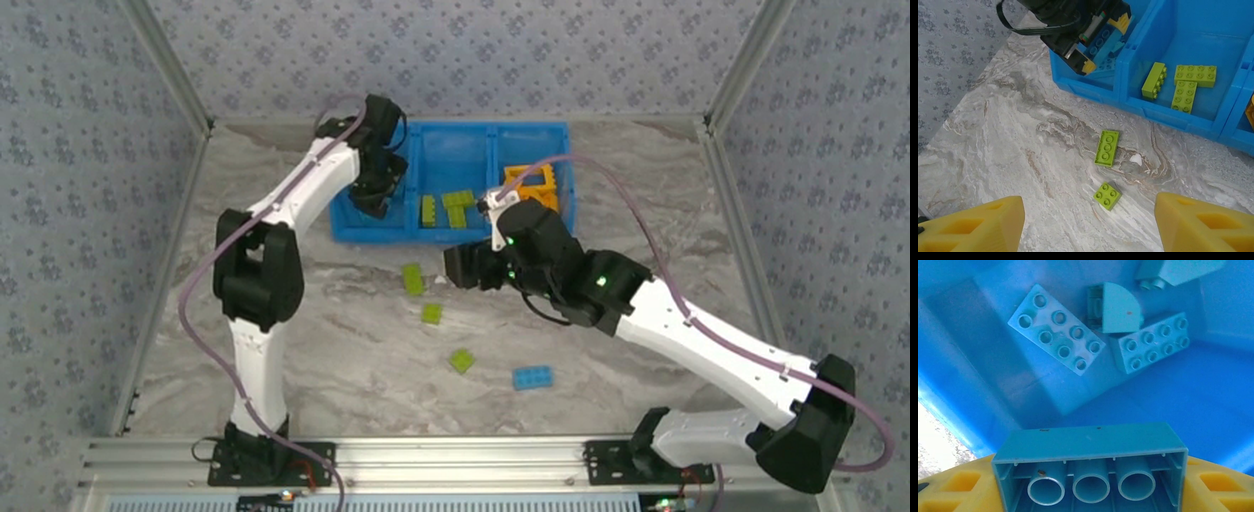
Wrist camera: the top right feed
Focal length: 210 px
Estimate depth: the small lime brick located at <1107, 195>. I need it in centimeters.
31.8 cm
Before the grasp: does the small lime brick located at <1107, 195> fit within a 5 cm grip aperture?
yes
